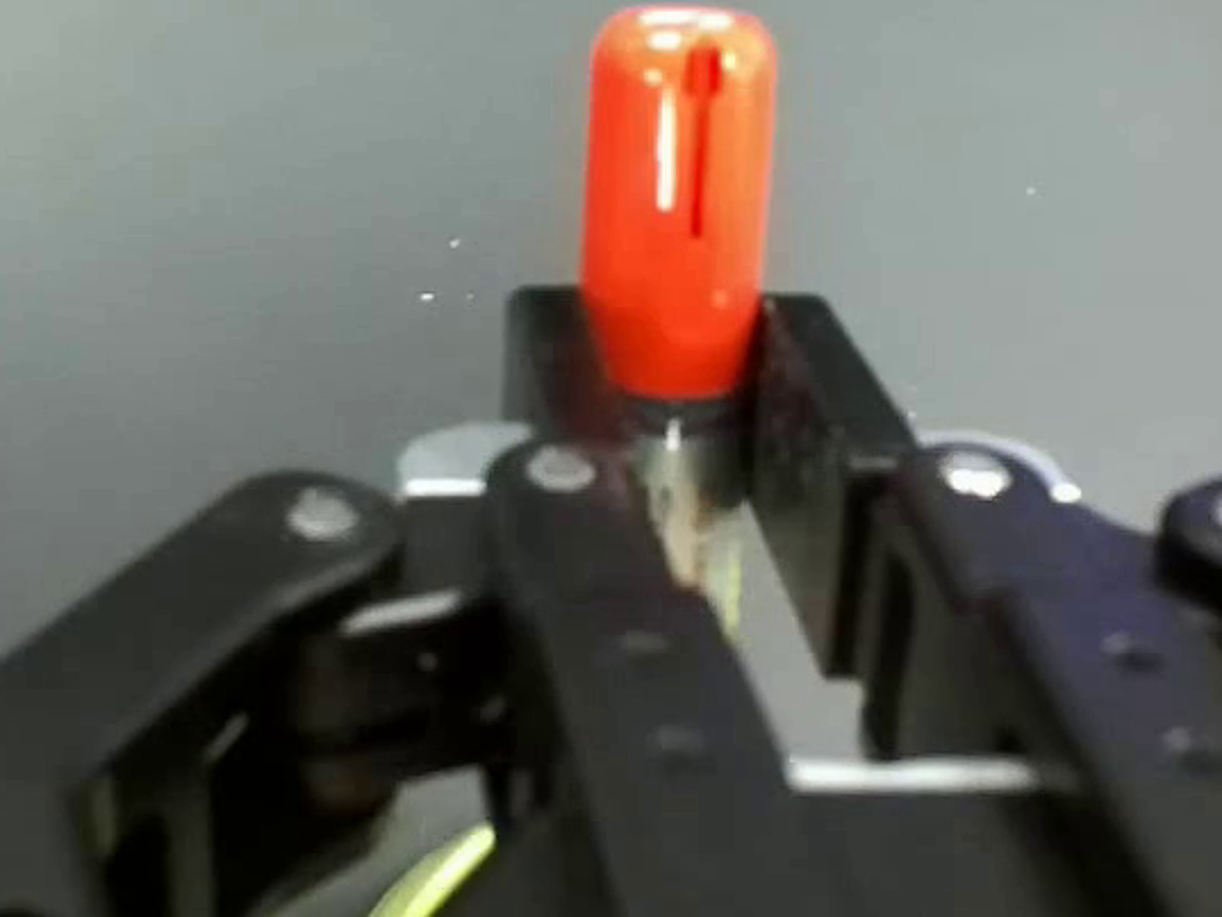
(1) How wide is the cap at x=679, y=196 from the gripper's point of view, in centimeters? Tell me briefly.
Solution: Roughly 1.7 cm.
(2) Say the depth of the cap at x=679, y=196. Answer in centimeters. Tell me briefly.
Solution: 15.5 cm, roughly.
(3) Longest side of the cap at x=679, y=196 — how long, in centimeters? Tell me briefly.
Solution: I'd guess 3.8 cm.
